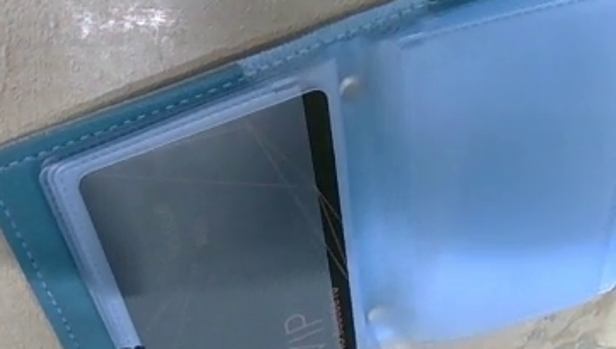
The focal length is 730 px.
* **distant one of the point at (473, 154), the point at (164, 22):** The point at (473, 154).
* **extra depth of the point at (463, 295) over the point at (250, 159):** 0.053 meters.
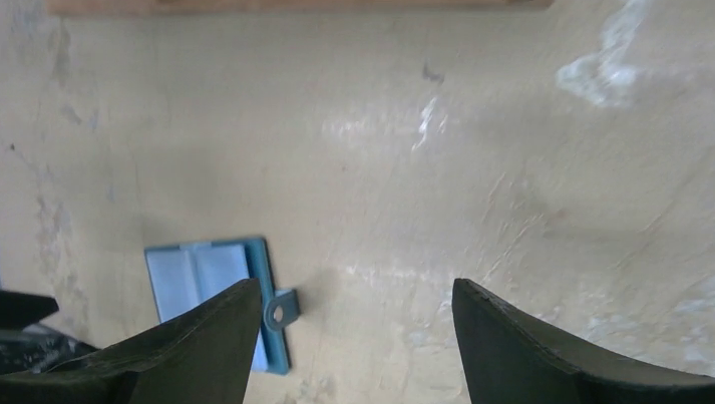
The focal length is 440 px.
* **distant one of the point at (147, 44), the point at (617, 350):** The point at (147, 44).
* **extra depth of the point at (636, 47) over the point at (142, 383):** 0.113 meters.
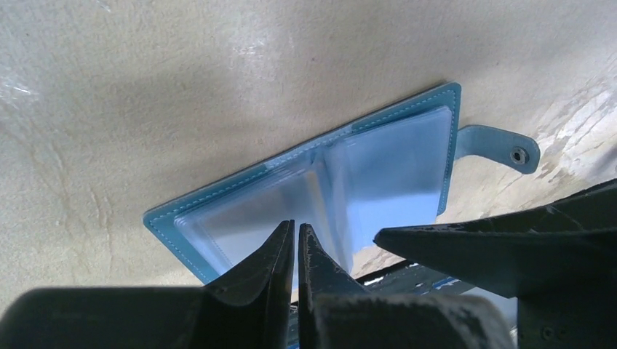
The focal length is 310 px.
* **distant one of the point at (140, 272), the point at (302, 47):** The point at (140, 272).
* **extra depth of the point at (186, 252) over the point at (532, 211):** 0.025 meters.
